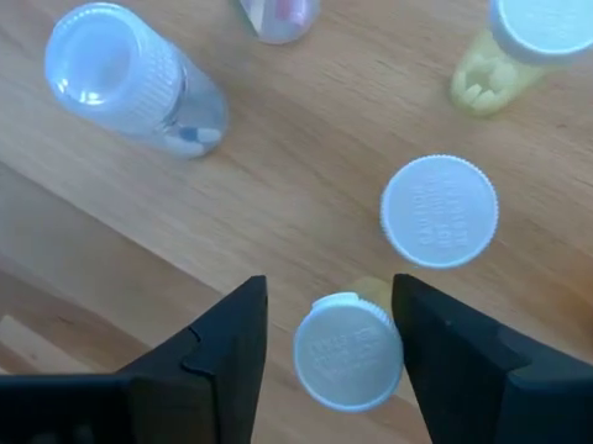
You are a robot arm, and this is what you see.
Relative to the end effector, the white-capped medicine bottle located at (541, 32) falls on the right.
